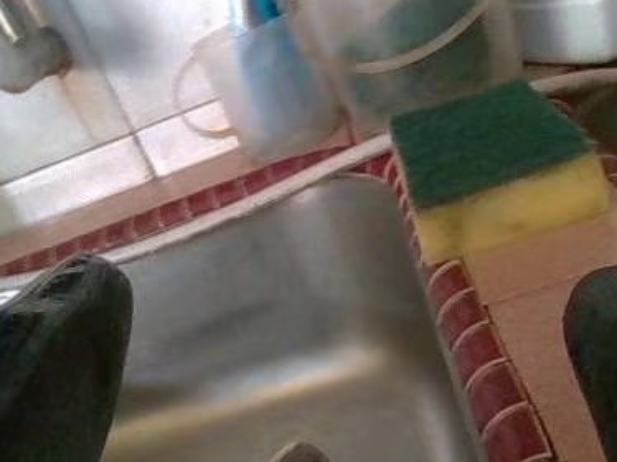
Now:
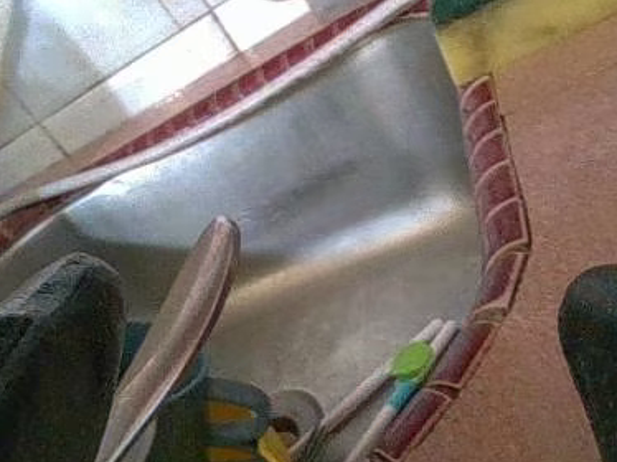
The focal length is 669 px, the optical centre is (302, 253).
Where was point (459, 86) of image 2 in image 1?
[430, 265]
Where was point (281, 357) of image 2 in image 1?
out of view
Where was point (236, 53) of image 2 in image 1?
[152, 178]
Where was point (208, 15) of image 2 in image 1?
[130, 137]
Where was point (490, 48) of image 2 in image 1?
[464, 235]
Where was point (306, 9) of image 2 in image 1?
[235, 147]
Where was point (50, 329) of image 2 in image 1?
on the gripper
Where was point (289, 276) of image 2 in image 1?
[182, 413]
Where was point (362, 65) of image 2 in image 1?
[292, 212]
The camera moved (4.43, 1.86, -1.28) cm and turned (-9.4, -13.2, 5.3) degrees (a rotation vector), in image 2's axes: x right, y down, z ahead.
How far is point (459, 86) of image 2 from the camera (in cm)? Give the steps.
Match in image 1: (430, 265)
Lens distortion: small
With the camera's turn undone = (430, 265) rotated by (9.4, 13.2, -5.3) degrees = (598, 130)
Parallax in x = 598 - 459 = 139 px
Pixels from centre = 598 - 302 = 296 px
Depth = (focal length · move right - pixels from centre · move ahead) / parallax = (669 · 4.43 - 296 · (-1.28)) / 139 = (2963.67 - (-378.88)) / 139 = 3342.55 / 139 = 24.0 cm
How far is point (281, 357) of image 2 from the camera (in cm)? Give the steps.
Match in image 1: out of view, so can't triangulate
Depth ≈ 45.0 cm
